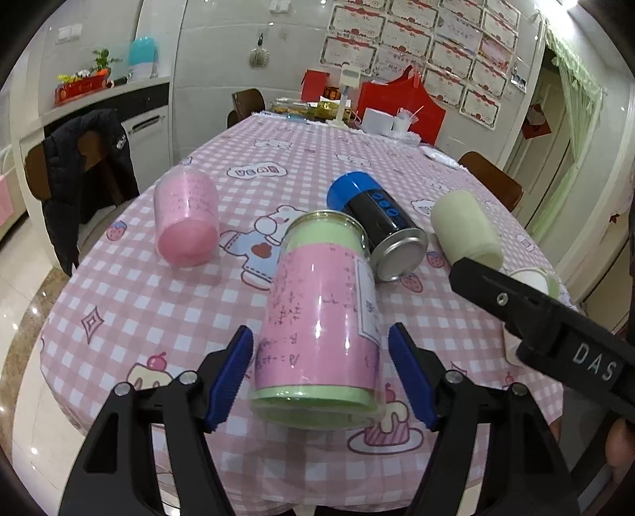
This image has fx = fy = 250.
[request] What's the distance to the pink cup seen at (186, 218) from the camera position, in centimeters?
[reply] Around 16.4 cm.
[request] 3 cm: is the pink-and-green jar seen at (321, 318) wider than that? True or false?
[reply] True.
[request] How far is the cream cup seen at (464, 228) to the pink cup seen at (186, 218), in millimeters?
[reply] Around 274 mm.
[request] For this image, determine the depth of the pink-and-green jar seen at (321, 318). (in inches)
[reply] Around 4.3 in.
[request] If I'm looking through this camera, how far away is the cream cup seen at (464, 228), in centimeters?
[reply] Around 23.9 cm.
